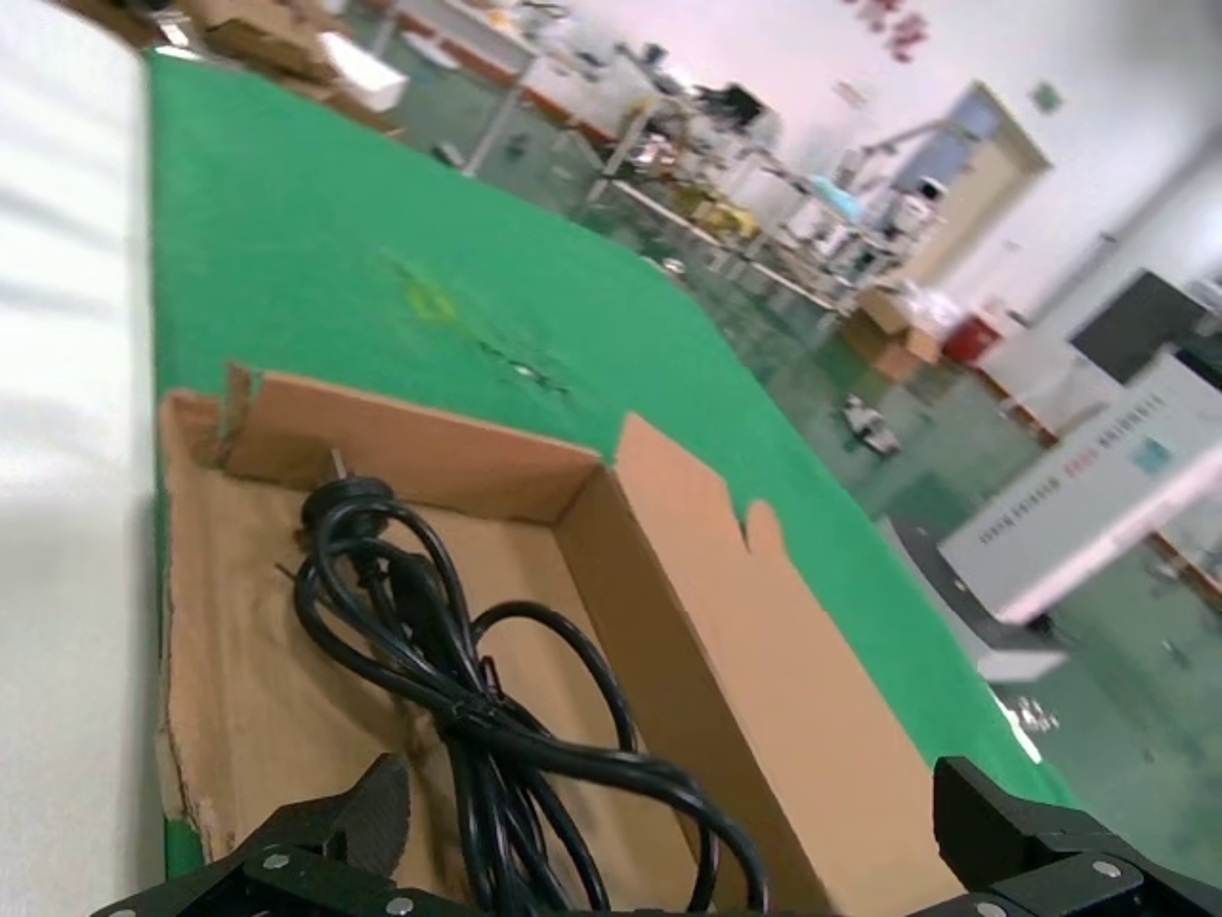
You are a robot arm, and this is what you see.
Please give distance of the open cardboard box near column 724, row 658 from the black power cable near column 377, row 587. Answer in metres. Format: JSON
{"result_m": 0.160}

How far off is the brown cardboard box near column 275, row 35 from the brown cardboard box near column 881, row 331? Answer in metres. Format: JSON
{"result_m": 4.826}

